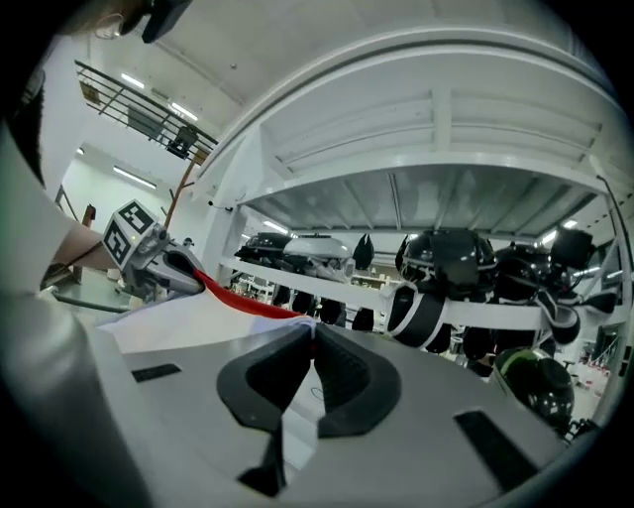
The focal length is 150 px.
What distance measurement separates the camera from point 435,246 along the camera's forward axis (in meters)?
0.275

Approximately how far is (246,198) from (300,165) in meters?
1.351

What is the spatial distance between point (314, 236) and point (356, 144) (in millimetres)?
1368

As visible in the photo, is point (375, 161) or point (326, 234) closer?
point (375, 161)

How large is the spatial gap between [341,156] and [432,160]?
1.568 metres

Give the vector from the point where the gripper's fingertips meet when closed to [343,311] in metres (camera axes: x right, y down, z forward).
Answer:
(0.195, 0.388, 0.933)

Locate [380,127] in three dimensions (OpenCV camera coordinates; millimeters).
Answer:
(610, -1184, 1137)

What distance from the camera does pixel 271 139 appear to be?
1210 mm

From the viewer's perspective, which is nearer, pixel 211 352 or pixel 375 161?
pixel 211 352

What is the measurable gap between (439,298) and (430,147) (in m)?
1.715

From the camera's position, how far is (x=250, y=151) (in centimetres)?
105.7

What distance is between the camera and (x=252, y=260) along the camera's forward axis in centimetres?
76.7

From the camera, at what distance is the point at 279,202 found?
89.2 cm

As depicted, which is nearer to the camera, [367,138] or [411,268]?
[411,268]

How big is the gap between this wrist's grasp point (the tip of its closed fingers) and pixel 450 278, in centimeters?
30.8

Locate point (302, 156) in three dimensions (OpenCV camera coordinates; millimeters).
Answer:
(-192, -1222, 1750)

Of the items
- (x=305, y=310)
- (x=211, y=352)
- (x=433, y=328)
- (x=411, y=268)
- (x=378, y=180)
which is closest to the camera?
(x=211, y=352)

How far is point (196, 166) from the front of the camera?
2552 millimetres

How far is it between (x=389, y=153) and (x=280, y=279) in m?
1.747

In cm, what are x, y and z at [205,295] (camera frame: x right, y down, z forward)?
(-18.2, 7.3, 20.5)

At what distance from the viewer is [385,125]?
1100mm

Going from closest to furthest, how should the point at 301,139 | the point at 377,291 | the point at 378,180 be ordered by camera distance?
the point at 377,291 < the point at 378,180 < the point at 301,139

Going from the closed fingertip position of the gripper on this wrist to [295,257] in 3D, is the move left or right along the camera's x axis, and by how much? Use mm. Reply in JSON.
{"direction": "left", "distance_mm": 85}

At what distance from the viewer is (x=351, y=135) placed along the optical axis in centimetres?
131.5

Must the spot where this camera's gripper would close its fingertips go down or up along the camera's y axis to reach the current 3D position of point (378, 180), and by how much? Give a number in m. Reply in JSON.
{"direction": "up", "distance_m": 0.326}

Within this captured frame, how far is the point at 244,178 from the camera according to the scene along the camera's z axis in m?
1.048

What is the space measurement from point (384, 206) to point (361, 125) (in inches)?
42.77
